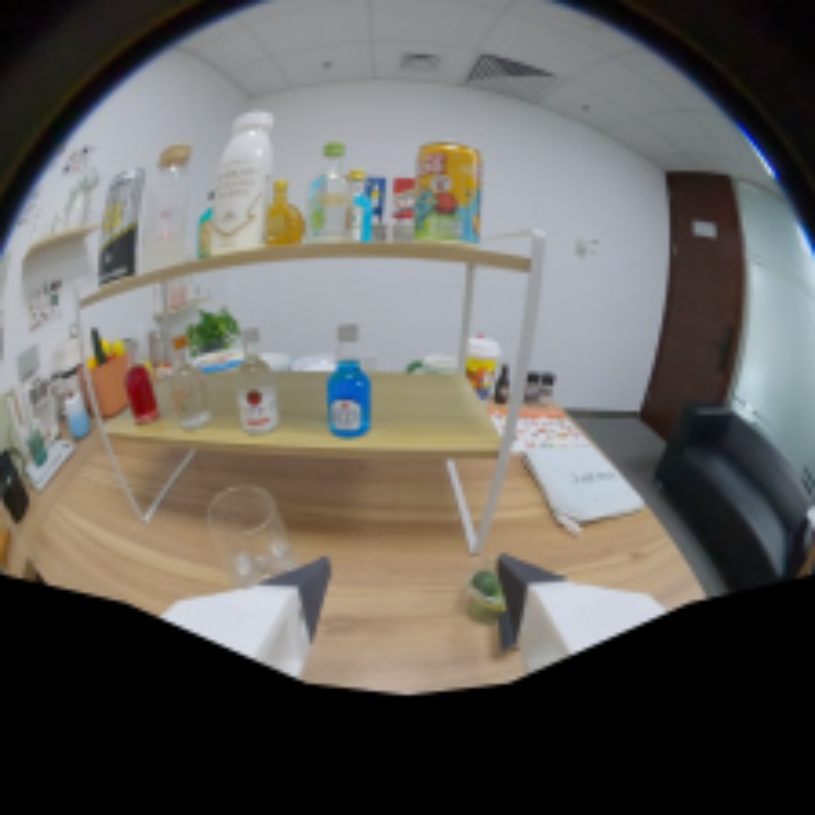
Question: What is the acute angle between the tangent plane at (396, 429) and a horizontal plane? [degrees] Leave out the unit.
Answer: 1

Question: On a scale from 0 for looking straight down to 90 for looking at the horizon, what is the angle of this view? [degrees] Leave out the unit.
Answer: 64

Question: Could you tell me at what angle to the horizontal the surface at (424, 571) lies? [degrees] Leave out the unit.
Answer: 0

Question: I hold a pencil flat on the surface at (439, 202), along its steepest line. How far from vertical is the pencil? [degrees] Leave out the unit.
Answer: 0

